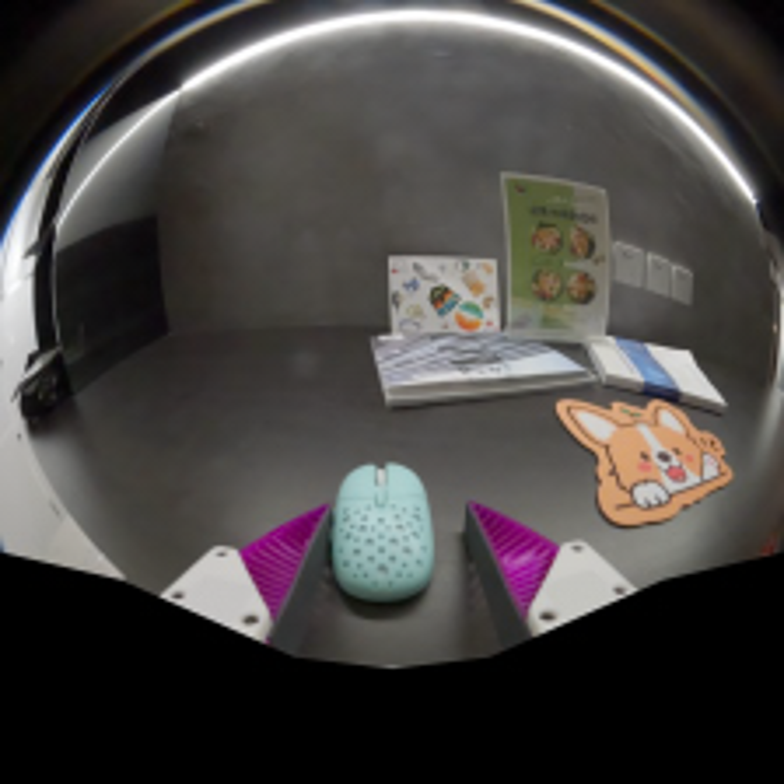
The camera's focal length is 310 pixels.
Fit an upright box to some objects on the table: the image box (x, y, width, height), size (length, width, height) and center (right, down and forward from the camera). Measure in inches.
1. mint green computer mouse: [332, 462, 102, 140], [2.8, 2.0, 1.9], [-0.2, 3.3, 6.1] in

